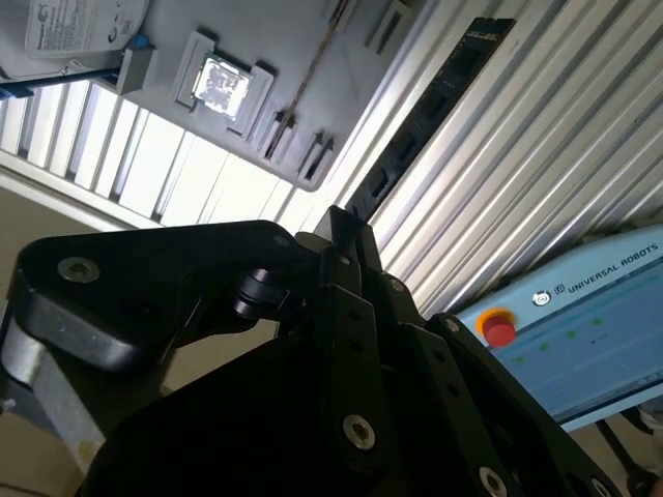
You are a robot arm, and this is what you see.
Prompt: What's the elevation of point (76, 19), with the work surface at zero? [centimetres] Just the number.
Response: 10.2

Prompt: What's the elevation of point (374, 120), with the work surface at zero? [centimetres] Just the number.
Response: 0.0

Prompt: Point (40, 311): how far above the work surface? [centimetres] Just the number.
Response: 29.1

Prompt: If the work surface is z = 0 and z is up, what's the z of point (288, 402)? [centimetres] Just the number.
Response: 29.2

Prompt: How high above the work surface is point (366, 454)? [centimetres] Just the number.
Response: 30.5

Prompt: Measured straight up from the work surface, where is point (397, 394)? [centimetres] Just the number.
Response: 28.3

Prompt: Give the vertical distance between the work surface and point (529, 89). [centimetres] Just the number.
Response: 0.0

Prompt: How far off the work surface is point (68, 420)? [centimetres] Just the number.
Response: 30.0

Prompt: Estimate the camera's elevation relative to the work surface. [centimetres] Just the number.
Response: 34.2

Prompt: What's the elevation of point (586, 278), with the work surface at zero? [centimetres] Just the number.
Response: 3.5

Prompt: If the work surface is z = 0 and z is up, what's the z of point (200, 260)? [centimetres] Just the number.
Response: 26.6

